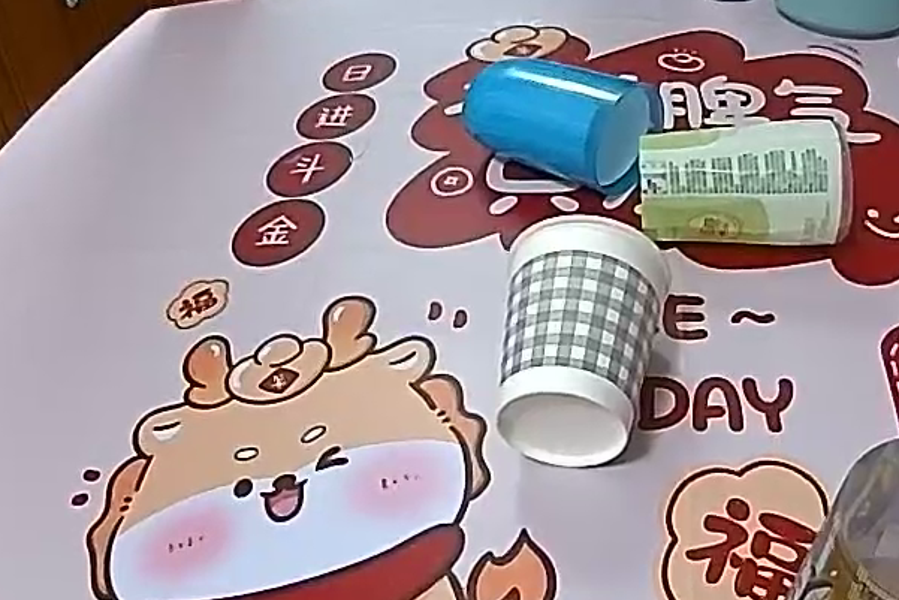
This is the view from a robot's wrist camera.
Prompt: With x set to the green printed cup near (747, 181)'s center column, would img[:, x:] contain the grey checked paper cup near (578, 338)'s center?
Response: no

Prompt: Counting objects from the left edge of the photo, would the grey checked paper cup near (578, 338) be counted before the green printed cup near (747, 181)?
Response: yes

